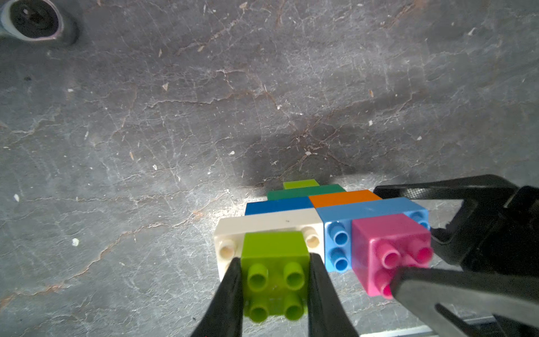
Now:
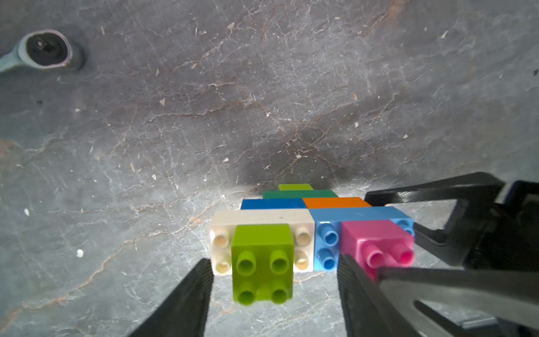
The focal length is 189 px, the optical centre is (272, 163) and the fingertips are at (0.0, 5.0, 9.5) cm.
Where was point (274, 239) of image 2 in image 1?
[287, 249]
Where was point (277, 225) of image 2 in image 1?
[287, 232]
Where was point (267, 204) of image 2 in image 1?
[273, 205]
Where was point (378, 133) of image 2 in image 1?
[392, 133]
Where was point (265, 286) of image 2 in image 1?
[279, 302]
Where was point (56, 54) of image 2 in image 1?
[46, 26]
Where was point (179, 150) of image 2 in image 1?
[182, 140]
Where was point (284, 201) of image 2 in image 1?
[291, 201]
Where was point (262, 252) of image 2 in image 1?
[275, 265]
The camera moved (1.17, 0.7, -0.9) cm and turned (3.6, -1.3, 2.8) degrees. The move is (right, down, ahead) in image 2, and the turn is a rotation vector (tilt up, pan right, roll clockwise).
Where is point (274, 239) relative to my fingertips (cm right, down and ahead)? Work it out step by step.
In image 1: (287, 249)
Lens distortion: small
Without the rotation = (287, 249) rotated by (-3.6, 1.3, -2.8) degrees = (296, 263)
Shift in y = 263 − 239 = 24 px
Pixels from centre = 263 − 163 = 100 px
Depth = (focal length × move down − pixels from centre × move ahead) / shift = (189 × 0.7 − 100 × (-0.9)) / 24 = (132.3 − (-90)) / 24 = 222.3 / 24 = 9.3 cm
Right of the camera ≈ 0.1 cm
Down from the camera ≈ 3.5 cm
From the fingertips = (right, down, depth) − fingertips = (0.1, 3.5, 9.3) − (0.0, 5.0, 9.5) = (0.1, -1.5, -0.2) cm
Is that point where the fingertips would close? maybe
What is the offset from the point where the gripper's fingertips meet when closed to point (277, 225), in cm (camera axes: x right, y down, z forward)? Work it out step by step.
In image 1: (287, 232)
Lens distortion: small
Without the rotation = (287, 232) rotated by (-3.6, 1.3, -2.8) degrees = (296, 245)
Shift in y = 245 − 225 = 20 px
Pixels from centre = 245 − 163 = 82 px
Depth = (focal length × move down − pixels from centre × move ahead) / shift = (189 × 0.7 − 82 × (-0.9)) / 20 = (132.3 − (-73.8)) / 20 = 206.1 / 20 = 10.3 cm
Right of the camera ≈ 0.3 cm
Down from the camera ≈ 3.1 cm
From the fingertips = (right, down, depth) − fingertips = (0.3, 3.1, 10.3) − (0.0, 5.0, 9.5) = (0.3, -1.9, 0.8) cm
Is that point where the fingertips would close? no
